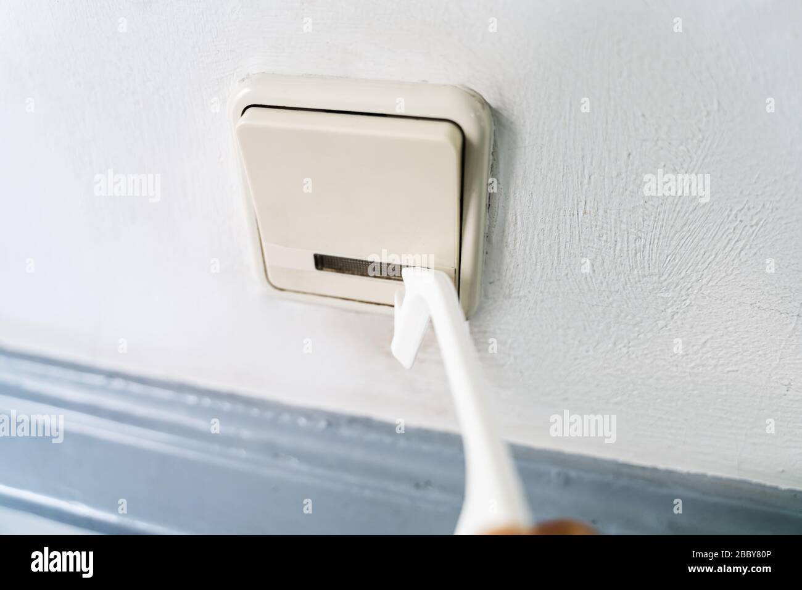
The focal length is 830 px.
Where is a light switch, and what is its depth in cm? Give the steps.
Location: (363, 184)
Edges: (240, 150), (483, 218)
Apparent size = sqrt((483 - 240)^2 + (218 - 150)^2) = 252 px
Real size: about 8.4 cm
Depth = focal length * real size / apparent size = 830 * 8.4 / 252 = 27.7 cm
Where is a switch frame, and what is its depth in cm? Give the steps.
Location: (385, 103)
Edges: (248, 76), (486, 211)
Apparent size = sqrt((486 - 248)^2 + (211 - 76)^2) = 274 px
Real size: about 8.8 cm
Depth = focal length * real size / apparent size = 830 * 8.8 / 274 = 26.7 cm
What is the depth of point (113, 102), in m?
0.31
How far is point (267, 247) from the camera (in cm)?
31.1
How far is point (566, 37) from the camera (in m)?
0.25
